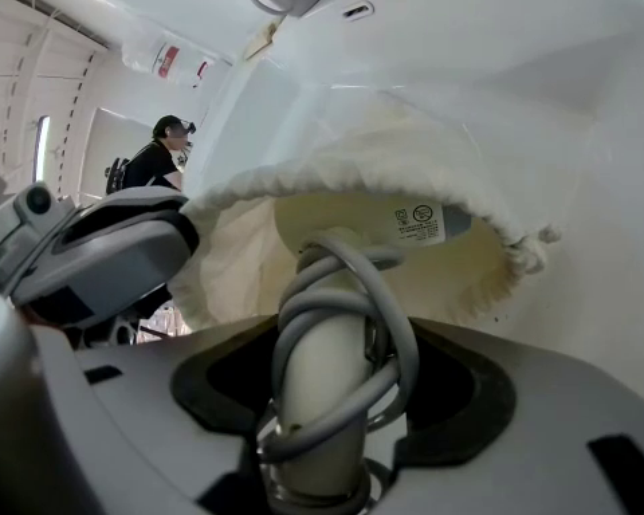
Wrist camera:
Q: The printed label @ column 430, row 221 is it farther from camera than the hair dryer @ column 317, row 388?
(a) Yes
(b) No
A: (a)
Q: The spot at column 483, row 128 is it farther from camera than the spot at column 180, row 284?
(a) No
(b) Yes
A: (b)
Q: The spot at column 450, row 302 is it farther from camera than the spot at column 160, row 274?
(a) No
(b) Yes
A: (b)
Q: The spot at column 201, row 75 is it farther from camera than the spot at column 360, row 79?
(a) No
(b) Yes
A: (b)
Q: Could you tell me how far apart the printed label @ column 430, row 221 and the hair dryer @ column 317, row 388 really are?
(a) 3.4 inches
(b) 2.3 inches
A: (a)
